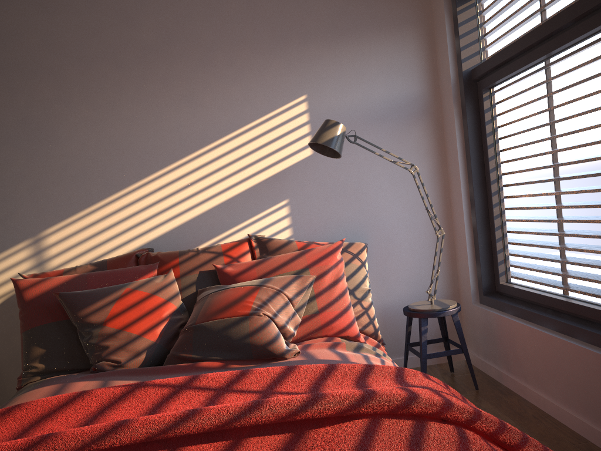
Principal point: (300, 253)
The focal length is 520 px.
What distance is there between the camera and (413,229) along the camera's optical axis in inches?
136

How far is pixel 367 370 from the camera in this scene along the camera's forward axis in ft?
5.82

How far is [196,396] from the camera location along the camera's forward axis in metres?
1.65

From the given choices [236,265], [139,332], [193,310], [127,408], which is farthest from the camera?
[236,265]

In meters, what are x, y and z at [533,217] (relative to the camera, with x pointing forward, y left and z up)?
(2.81, -1.26, 0.20)

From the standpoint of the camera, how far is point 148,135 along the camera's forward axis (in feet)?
10.6

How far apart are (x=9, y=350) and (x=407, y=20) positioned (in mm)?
3268

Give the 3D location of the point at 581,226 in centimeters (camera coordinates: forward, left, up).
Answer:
(241, -131, 13)

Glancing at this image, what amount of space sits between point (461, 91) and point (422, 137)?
1.20 ft

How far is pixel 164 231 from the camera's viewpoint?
3279 millimetres

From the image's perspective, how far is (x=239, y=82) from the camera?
3261 millimetres

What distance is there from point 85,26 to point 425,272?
8.64 ft

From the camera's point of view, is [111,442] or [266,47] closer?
[111,442]

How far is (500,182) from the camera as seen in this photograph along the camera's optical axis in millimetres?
3112

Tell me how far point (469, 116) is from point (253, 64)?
1.37 metres

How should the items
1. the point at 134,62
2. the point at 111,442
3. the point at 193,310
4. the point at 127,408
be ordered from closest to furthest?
the point at 111,442 → the point at 127,408 → the point at 193,310 → the point at 134,62

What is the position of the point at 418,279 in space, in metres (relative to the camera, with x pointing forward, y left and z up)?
(3.48, -0.79, -0.17)

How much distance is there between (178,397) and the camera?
1.65 metres

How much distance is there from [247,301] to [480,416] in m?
1.22

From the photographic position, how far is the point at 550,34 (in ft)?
7.81

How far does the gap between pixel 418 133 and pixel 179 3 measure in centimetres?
170

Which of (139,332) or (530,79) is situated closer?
(139,332)
